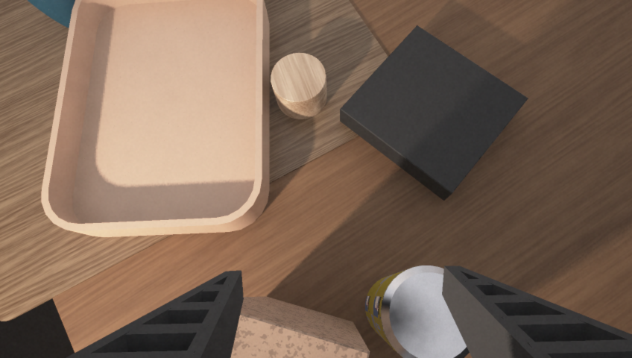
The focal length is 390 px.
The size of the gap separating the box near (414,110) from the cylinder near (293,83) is 2.2 cm.
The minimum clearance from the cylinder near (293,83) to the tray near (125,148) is 0.8 cm.
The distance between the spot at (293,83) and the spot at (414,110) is 11.3 cm.
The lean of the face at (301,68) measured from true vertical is 90°.
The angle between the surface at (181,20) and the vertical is 90°.
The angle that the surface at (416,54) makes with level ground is 0°.
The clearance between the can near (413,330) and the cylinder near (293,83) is 16.7 cm.
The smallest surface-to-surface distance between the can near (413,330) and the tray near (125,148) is 11.8 cm.
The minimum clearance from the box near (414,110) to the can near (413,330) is 7.8 cm.
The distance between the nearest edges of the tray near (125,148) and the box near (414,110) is 7.0 cm.
